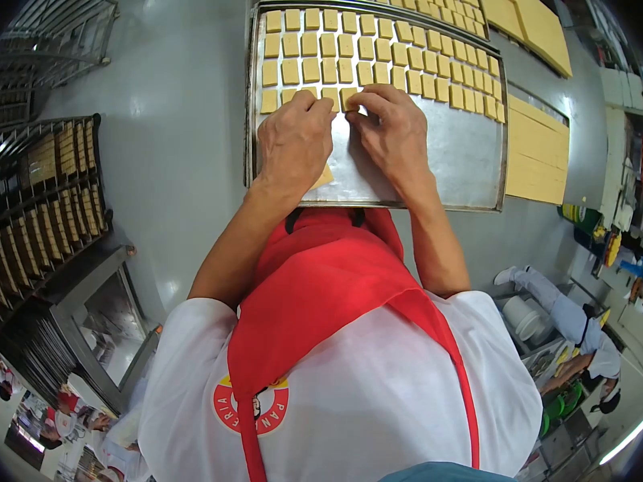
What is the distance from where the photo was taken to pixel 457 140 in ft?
1.124

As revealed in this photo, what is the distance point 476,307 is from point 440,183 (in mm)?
202

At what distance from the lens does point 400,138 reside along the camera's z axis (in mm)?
249

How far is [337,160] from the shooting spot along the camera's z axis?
34.1cm

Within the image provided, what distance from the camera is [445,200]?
375 mm

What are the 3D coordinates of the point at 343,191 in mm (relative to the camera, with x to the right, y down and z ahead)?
(32, -73, 360)

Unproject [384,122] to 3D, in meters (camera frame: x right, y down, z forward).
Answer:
(0.071, -0.134, 0.251)

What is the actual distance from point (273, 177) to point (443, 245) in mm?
244

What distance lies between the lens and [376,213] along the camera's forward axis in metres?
0.581

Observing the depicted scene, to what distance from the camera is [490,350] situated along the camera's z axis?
0.712ft

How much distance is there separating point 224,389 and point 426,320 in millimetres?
187

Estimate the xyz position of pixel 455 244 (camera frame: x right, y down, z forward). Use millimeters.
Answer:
(201, 4, 333)

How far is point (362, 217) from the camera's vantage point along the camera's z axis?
48.4 cm

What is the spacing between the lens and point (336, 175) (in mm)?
350

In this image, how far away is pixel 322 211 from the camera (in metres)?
0.487

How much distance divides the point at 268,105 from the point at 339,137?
0.109 meters
